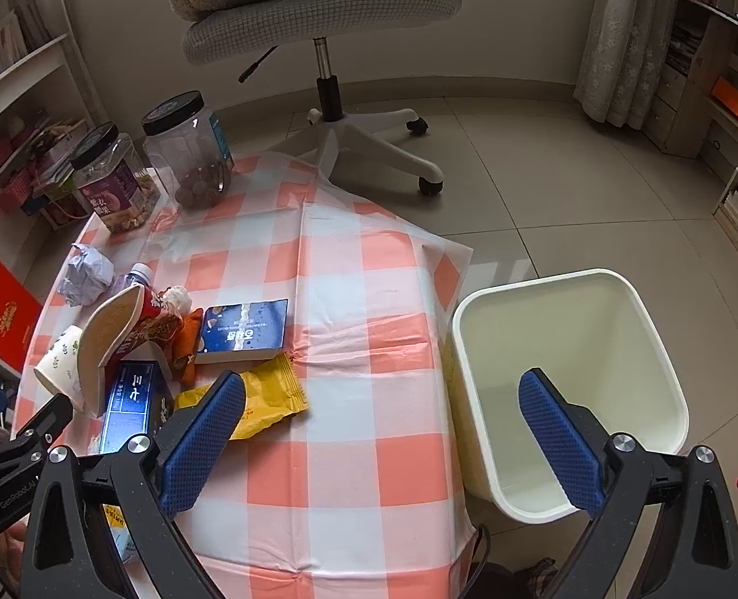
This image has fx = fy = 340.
Compare the spot at pixel x=331, y=51 with the spot at pixel x=177, y=107: which one is closer to the camera? -> Measured from the camera, the closer of the spot at pixel x=331, y=51 and the spot at pixel x=177, y=107 is the spot at pixel x=177, y=107.
Estimate the camera's range to the spot at pixel x=533, y=74. -> Seen from the camera, the spot at pixel x=533, y=74 lies at a depth of 100.1 centimeters.
From the camera's viewpoint, is the spot at pixel x=383, y=251 closer in than the spot at pixel x=426, y=118? (yes/no) -> Yes.
Estimate how far from the lens the spot at pixel x=270, y=106 is. -> The distance between the camera and the spot at pixel x=270, y=106 comes out to 111.2 centimeters.
What's the depth to the spot at pixel x=349, y=157? -> The camera sees the spot at pixel x=349, y=157 at a depth of 90.0 centimeters.
